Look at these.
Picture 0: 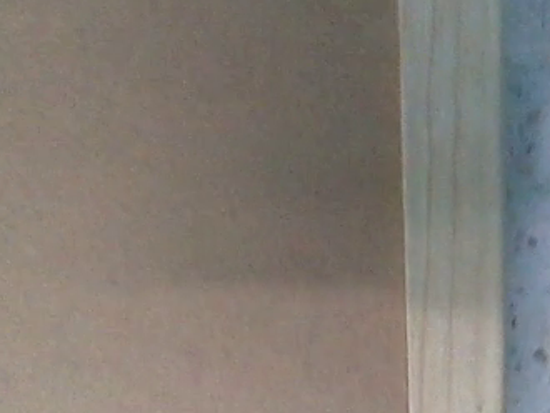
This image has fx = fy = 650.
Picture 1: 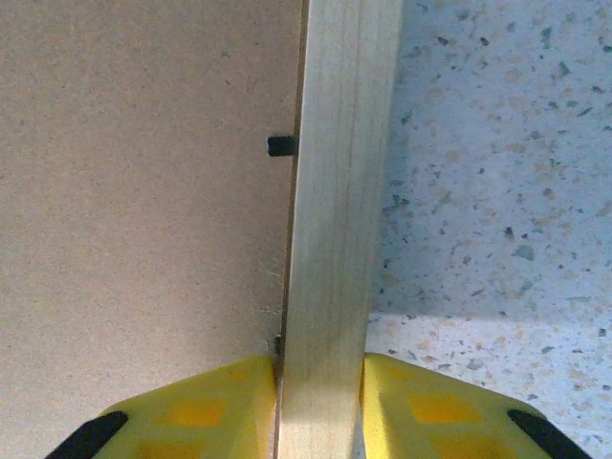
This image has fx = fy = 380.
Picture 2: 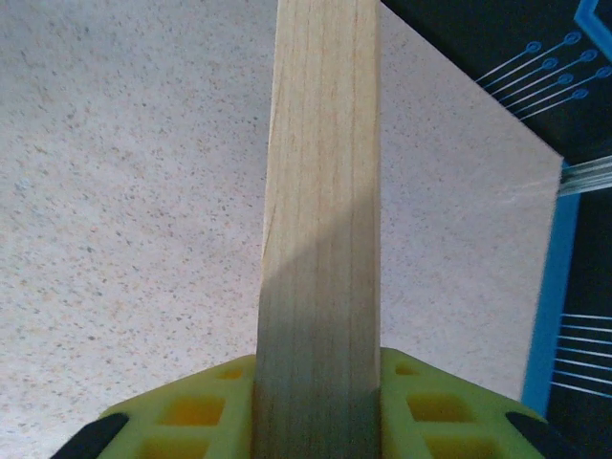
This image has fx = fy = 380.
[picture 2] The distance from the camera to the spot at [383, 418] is 6 centimeters.
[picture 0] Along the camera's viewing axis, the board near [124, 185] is 15 centimeters out.
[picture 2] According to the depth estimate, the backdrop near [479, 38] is 52 centimeters from the camera.
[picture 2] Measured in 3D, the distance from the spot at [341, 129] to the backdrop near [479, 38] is 55 centimeters.
